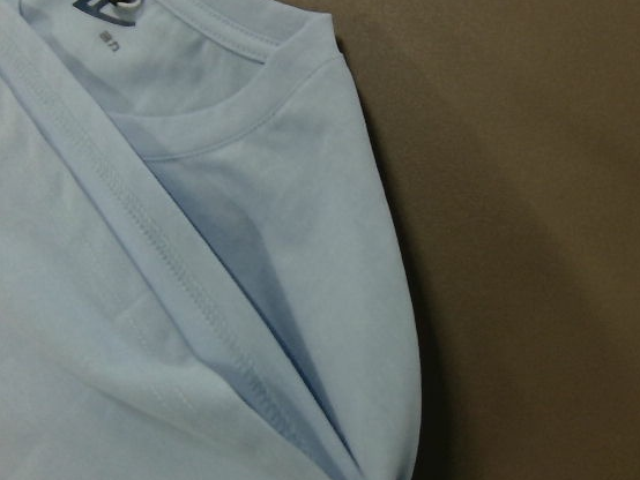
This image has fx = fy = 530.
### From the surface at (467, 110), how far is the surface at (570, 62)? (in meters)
About 0.037m.

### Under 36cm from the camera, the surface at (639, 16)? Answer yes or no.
Yes.

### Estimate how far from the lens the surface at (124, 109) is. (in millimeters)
About 230mm.

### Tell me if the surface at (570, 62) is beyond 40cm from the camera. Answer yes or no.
No.

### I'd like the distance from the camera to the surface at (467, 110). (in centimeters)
About 19.0cm.

